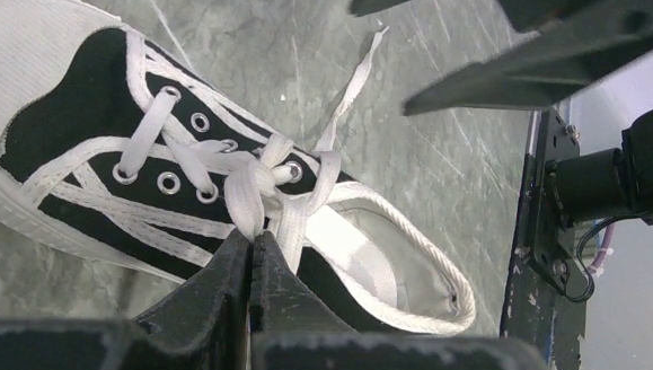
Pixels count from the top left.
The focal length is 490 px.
Looking at this photo, what's the depth of point [478, 318]? -> ~0.375 metres
What's the distance from my viewpoint to point [325, 2]? -> ~0.340 metres
More than 0.5 metres between the camera and point [164, 6]? (yes/no) -> No
